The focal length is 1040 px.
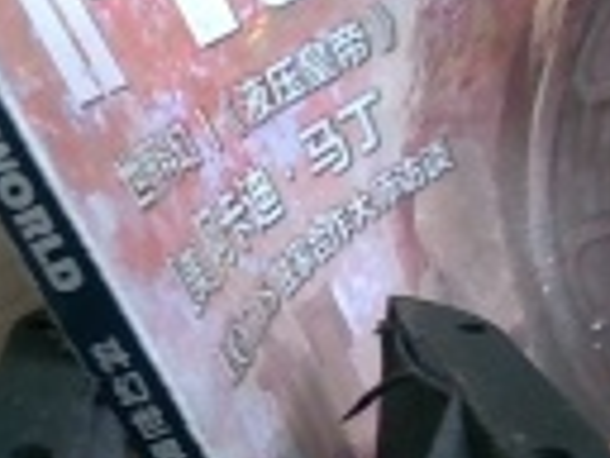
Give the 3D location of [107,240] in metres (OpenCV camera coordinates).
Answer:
(-0.015, 0.001, 0.077)

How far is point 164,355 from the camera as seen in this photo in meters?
0.079

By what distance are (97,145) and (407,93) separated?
54mm

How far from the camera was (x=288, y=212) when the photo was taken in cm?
10.4

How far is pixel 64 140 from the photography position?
77 millimetres

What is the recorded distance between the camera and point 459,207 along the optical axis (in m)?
0.137

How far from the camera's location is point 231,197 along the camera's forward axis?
9.6cm

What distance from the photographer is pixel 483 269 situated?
14.1 centimetres

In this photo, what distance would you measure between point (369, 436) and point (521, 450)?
0.035 m

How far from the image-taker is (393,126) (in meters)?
0.124

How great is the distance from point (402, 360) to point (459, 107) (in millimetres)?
48

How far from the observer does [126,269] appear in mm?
78

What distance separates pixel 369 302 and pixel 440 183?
0.023m

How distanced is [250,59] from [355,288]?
27 millimetres

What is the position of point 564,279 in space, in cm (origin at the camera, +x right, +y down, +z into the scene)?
(3.6, 0.7, 15.3)

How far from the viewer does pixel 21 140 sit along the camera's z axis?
0.072 m

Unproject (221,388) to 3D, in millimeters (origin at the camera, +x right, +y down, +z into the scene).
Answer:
(-7, 13, 86)
